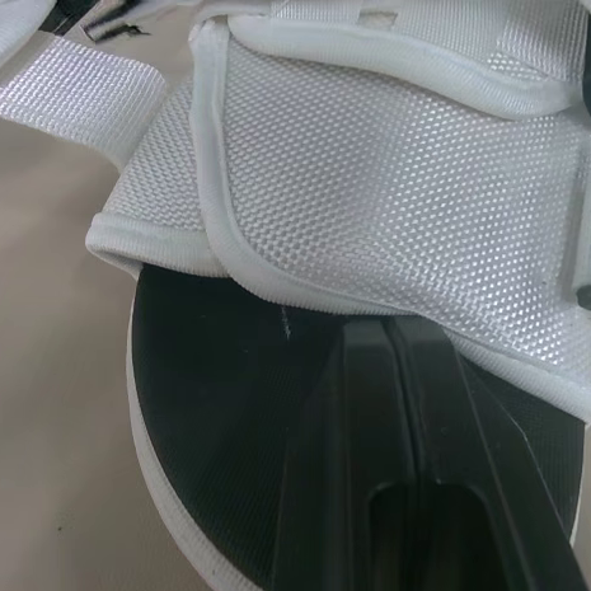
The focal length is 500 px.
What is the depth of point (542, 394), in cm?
9.5
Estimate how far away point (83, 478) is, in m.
0.101
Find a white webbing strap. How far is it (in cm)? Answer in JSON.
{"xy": [87, 95], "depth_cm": 11.9}
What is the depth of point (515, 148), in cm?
11.0
